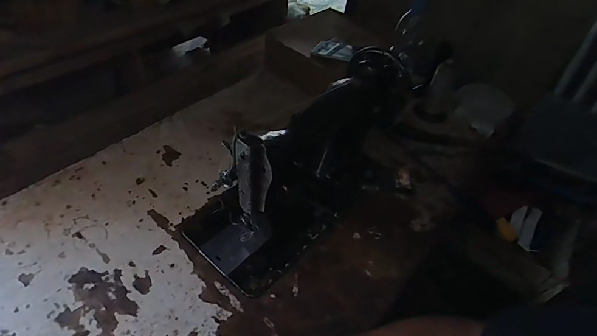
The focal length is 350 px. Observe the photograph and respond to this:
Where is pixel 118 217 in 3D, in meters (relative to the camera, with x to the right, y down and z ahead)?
(-0.292, 0.081, 0.562)

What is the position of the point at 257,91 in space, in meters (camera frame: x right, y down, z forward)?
(-0.097, -0.181, 0.814)

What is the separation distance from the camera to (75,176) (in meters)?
0.610

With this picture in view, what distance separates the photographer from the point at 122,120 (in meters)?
0.815

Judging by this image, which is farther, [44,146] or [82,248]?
[44,146]

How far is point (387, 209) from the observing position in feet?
2.058

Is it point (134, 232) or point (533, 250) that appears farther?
point (533, 250)

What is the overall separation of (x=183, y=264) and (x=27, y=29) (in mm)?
603

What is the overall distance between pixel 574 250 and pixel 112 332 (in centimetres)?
78.4

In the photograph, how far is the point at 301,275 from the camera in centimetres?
52.2

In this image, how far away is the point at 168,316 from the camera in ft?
1.522

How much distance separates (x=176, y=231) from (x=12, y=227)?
9.70 inches

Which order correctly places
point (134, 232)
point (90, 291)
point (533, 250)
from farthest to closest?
point (533, 250) > point (134, 232) > point (90, 291)

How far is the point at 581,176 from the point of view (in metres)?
0.783

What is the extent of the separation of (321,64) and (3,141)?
0.640 metres

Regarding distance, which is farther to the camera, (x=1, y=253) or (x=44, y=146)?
(x=44, y=146)

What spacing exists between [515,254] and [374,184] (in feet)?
1.097

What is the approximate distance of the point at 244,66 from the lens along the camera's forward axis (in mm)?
953

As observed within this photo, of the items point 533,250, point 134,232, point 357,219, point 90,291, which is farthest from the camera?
point 533,250

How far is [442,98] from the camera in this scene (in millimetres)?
828

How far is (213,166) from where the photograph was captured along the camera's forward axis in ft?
2.136

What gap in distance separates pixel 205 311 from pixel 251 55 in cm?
69.5

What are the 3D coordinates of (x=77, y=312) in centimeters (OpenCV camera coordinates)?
(-29.2, 19.1, 45.7)
